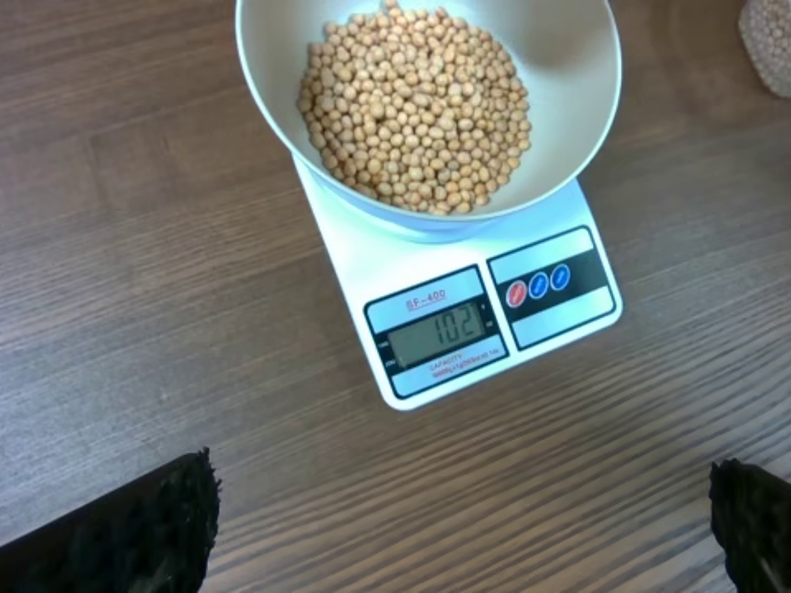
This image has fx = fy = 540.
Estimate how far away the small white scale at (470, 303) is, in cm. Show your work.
True size ≈ 14.9 cm
Opposite edges: (343, 290), (584, 201)
Apparent size = sqrt((584 - 343)^2 + (290 - 201)^2) = 257 px
Distance from the camera = focal length * true size / apparent size = 540 * 14.9 / 257 = 31.3 cm
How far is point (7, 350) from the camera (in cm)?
26.5
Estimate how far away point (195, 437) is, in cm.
27.6
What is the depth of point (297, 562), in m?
0.277
